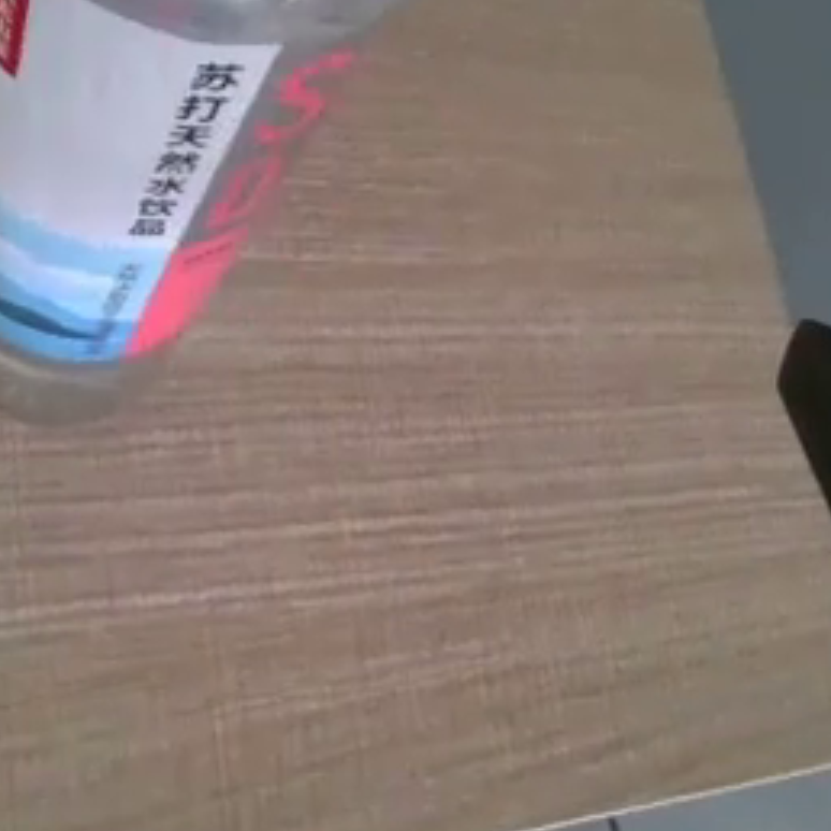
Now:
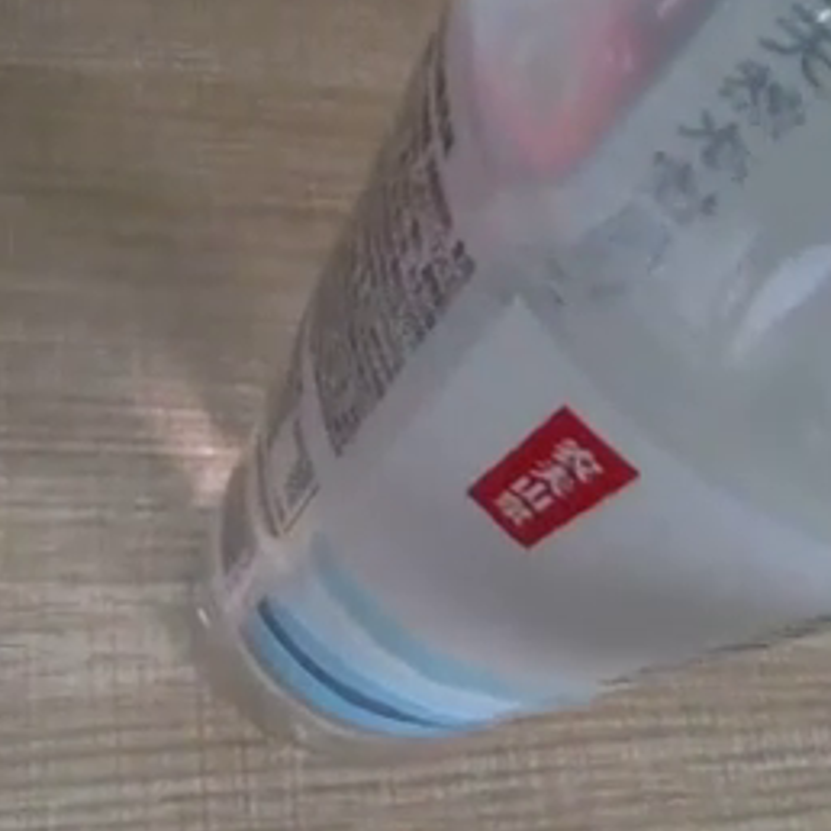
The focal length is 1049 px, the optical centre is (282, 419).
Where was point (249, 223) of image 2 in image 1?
out of view
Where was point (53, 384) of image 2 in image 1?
out of view
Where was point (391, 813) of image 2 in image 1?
[94, 471]
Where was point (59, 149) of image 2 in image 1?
out of view
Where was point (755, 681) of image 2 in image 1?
[401, 378]
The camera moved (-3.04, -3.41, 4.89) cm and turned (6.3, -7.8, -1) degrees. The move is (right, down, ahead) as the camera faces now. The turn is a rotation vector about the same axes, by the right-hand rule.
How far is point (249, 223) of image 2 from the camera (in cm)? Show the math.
In image 1: out of view, so can't triangulate
Depth ≈ 23.6 cm
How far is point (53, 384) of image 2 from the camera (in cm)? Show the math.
In image 1: out of view, so can't triangulate
Depth ≈ 21.2 cm
